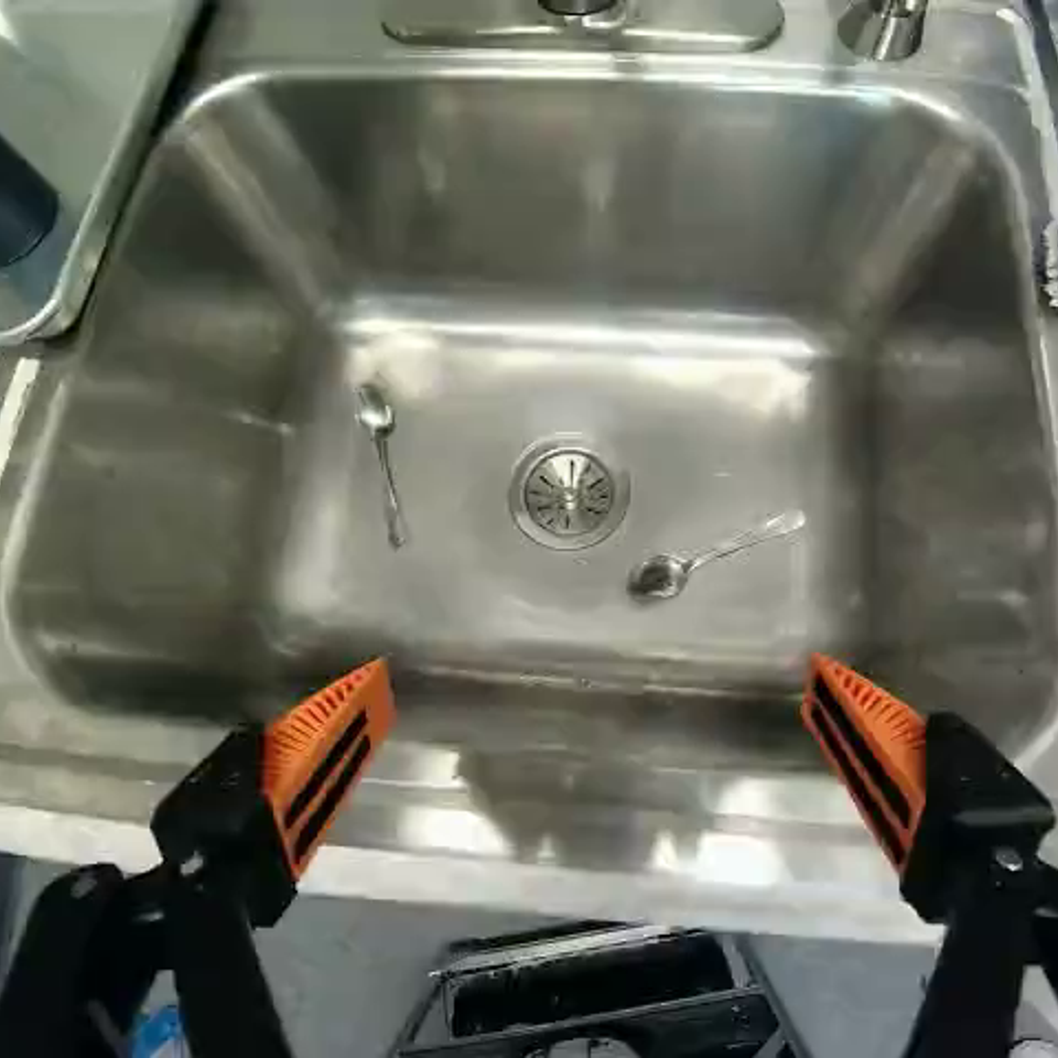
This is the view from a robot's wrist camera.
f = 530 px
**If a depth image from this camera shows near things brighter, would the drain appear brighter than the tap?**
no

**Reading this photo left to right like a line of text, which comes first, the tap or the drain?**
the drain

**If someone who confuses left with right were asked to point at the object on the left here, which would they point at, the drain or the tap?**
the tap

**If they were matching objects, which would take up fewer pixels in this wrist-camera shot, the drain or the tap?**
the drain

